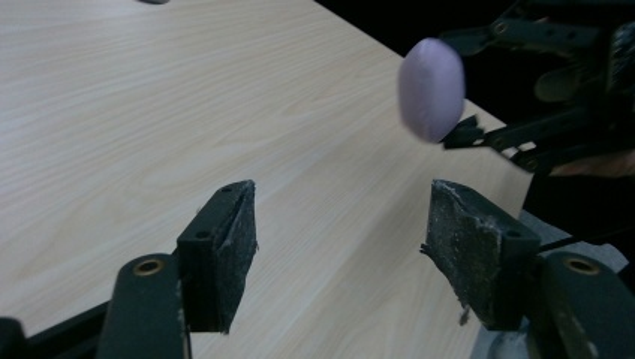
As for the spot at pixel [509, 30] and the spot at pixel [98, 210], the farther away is the spot at pixel [98, 210].
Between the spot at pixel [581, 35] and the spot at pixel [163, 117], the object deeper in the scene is the spot at pixel [163, 117].
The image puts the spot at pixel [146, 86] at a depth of 32 cm.
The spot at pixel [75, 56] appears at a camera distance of 32 cm.
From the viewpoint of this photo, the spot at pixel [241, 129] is 32 cm away.
